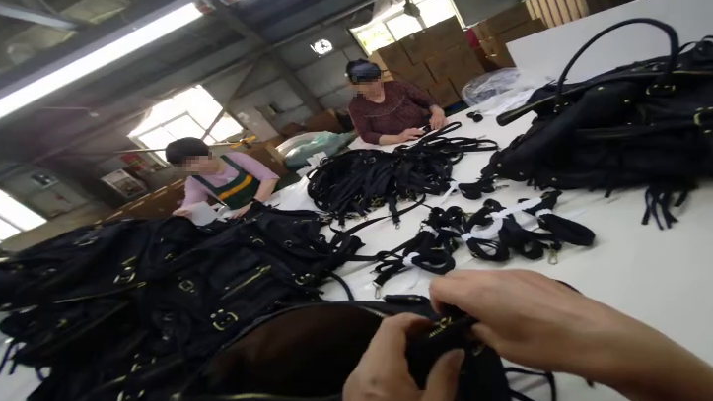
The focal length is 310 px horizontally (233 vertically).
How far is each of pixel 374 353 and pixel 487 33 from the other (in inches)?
217.12

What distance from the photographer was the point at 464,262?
563 mm

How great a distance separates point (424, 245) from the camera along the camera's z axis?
651 mm

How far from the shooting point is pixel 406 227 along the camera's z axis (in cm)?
81.2

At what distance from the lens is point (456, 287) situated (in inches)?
9.46

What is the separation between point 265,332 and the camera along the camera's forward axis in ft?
1.14

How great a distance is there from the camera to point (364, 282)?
0.67 m

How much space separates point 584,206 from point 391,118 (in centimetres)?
134.9

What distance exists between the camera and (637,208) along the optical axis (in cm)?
50.0

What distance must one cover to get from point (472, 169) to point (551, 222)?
455 mm

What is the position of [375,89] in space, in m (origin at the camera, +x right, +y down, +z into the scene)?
(0.107, -0.795, 1.596)

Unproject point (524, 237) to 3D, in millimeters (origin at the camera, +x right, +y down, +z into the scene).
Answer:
(290, 82, 529)

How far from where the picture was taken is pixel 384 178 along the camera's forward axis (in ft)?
3.39

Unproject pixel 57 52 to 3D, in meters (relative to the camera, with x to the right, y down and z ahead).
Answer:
(-1.088, -0.721, 1.118)

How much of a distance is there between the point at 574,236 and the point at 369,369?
0.44 m

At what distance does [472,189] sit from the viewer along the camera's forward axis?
30.95 inches
